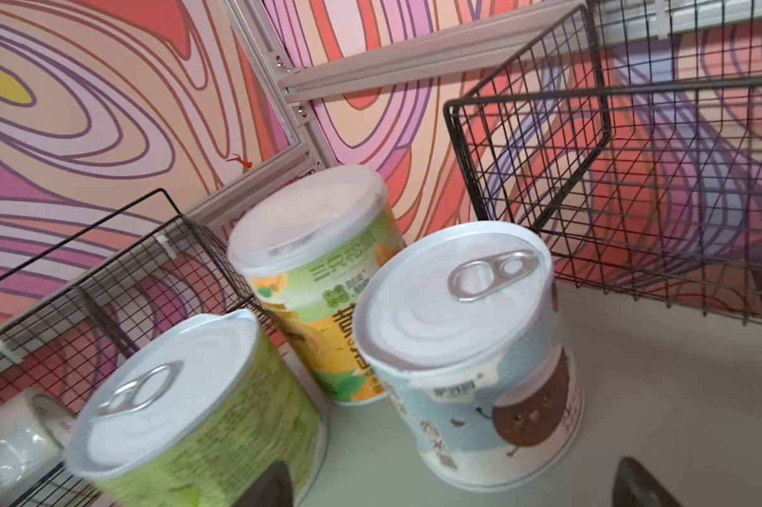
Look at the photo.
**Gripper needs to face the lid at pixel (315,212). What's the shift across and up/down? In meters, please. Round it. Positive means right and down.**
(-0.05, -0.02)

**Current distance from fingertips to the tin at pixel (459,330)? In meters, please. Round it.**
0.05

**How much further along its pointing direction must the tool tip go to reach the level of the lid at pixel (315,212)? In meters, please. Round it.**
0.11

